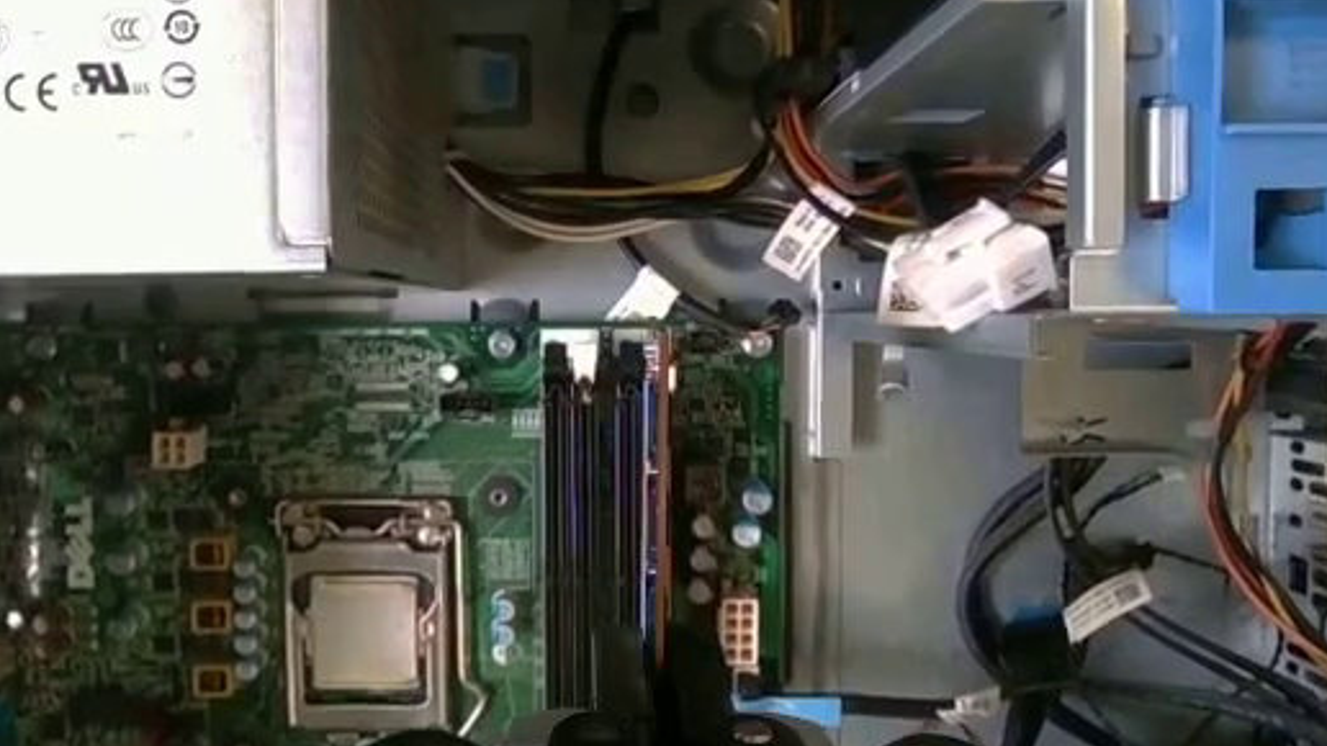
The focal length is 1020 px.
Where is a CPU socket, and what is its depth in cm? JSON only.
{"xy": [363, 559], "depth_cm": 28.8}
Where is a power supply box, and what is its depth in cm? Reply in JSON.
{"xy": [96, 16], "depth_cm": 14.5}
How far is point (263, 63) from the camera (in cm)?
14.5
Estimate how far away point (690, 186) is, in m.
0.289
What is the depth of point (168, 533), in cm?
29.2
